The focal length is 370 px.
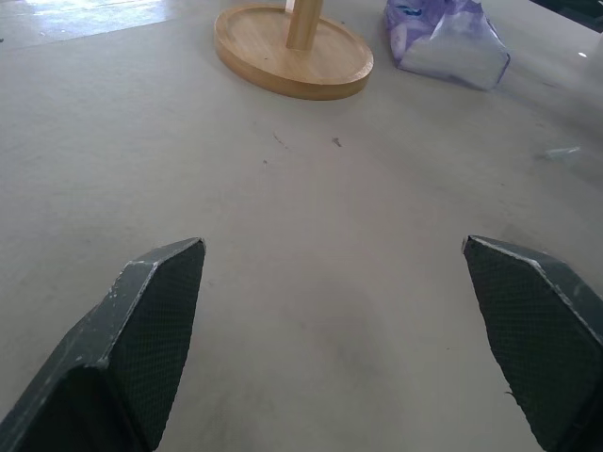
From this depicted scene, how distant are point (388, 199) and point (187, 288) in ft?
0.426

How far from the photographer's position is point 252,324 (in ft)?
0.416

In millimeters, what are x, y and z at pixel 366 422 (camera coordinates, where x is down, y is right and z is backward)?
(60, 20, -115)

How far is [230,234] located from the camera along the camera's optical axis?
151mm

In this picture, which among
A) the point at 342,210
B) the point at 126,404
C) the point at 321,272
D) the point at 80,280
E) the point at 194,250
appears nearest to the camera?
the point at 126,404

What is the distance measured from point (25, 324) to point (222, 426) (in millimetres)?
66

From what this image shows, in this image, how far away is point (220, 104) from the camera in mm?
213

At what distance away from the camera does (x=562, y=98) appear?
1.127ft

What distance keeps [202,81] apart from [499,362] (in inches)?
8.42

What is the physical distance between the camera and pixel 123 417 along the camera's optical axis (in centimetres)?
6.0

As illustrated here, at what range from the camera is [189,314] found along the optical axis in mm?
88

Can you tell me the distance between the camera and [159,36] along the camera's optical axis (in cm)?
25.3

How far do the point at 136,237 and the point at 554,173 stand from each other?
26.5cm

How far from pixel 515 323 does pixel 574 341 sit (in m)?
0.017

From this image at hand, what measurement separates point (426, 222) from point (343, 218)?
4.5 centimetres

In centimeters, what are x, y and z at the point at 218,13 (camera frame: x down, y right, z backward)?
(-17.5, -6.7, -30.0)

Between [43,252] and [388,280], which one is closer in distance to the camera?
[43,252]

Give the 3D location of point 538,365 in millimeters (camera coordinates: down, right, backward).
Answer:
(26, 45, -70)

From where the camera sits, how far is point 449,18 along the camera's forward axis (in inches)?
11.35

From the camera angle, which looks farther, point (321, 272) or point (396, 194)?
point (396, 194)

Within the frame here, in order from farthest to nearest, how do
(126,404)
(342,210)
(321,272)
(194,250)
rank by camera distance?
1. (342,210)
2. (321,272)
3. (194,250)
4. (126,404)

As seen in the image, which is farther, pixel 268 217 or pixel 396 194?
pixel 396 194

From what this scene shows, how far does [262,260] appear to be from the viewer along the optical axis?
0.146 meters
